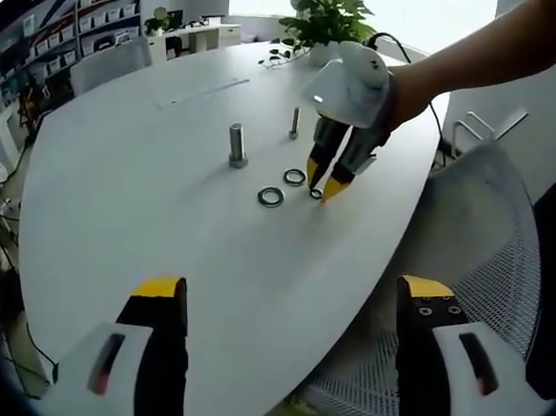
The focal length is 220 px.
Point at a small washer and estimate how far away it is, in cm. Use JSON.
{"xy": [265, 190], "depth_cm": 30.5}
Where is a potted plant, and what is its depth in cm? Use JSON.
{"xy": [326, 22], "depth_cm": 70.4}
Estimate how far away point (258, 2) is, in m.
2.642
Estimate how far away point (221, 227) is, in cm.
25.6
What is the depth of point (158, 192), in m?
0.282
